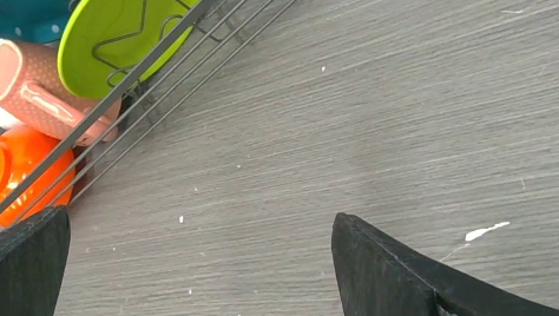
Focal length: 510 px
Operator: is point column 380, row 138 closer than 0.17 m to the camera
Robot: No.
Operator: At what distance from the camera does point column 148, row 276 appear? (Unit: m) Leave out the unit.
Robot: 0.440
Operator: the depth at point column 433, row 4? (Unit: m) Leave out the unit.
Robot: 0.383
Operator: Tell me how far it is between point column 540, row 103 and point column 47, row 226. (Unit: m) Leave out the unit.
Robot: 0.314
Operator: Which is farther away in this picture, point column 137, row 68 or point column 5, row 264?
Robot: point column 137, row 68
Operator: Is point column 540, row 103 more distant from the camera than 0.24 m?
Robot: Yes.
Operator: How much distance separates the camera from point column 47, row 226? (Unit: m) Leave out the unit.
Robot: 0.124
